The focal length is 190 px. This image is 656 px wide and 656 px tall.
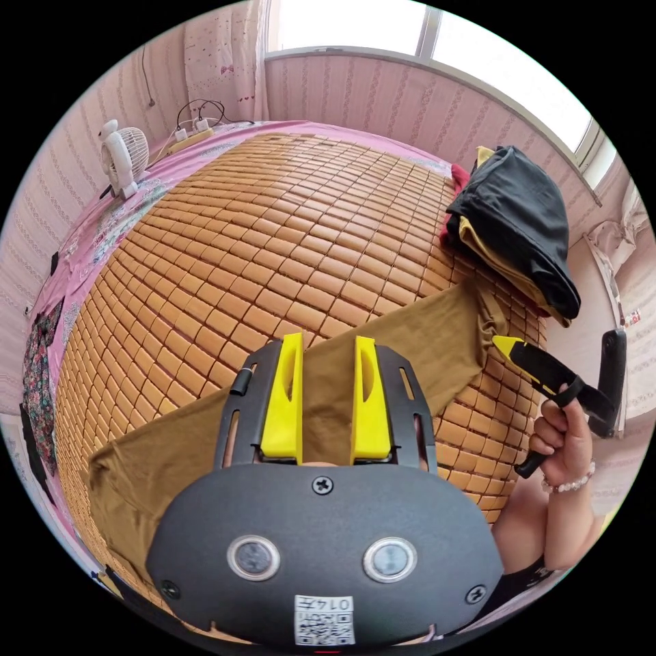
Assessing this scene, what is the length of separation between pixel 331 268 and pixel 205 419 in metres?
0.20

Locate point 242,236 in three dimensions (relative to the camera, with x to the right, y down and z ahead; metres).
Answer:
(-0.114, -0.129, 0.218)

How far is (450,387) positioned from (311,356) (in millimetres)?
148

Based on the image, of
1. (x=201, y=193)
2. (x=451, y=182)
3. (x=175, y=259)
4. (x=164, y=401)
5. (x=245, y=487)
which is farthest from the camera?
(x=451, y=182)

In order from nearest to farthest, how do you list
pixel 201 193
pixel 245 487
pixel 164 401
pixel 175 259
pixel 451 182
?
pixel 245 487, pixel 164 401, pixel 175 259, pixel 201 193, pixel 451 182

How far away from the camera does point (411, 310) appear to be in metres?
0.19

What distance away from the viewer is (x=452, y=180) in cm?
29.7

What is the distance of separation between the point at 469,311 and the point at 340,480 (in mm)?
242

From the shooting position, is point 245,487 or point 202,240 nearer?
point 245,487

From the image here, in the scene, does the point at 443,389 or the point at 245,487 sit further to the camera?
the point at 443,389

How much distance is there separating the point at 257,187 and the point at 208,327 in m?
0.25

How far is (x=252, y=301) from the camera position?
190mm

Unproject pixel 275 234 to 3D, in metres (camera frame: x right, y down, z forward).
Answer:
(-0.070, -0.127, 0.221)

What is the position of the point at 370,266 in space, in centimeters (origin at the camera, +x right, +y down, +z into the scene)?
(4.7, -7.8, 21.1)

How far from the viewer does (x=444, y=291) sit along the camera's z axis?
204 mm

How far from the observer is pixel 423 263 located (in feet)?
0.72

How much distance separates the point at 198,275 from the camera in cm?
19.8

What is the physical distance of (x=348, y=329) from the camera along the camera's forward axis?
186 mm

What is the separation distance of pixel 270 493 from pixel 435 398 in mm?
178

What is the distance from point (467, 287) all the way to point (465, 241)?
65 millimetres

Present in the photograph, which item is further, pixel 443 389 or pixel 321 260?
pixel 321 260

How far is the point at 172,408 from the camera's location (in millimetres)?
150

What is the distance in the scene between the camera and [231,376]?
0.17m
